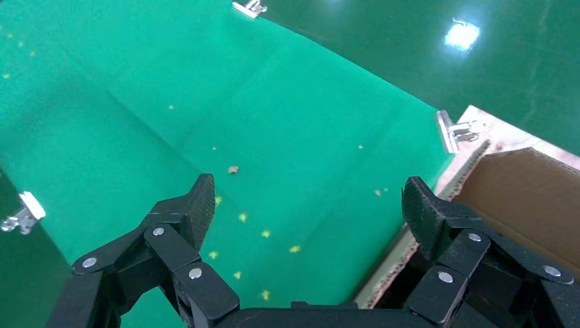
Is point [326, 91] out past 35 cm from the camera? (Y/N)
Y
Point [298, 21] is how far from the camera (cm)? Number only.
58.8
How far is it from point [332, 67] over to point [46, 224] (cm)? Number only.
61.8
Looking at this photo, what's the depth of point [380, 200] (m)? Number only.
0.453
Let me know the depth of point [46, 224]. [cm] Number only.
56.6
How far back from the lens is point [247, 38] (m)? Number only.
0.603
